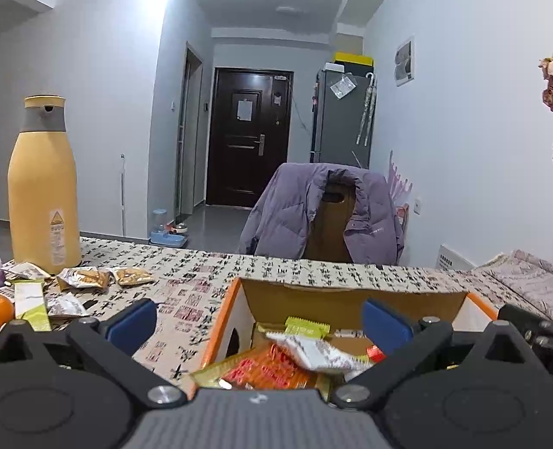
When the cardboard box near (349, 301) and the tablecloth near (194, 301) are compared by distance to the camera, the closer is the cardboard box.
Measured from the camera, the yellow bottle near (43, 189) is 0.42 meters away.
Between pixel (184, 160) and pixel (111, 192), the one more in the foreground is pixel (111, 192).
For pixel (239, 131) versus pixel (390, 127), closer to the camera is pixel (390, 127).
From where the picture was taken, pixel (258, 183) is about 4.79 meters away.
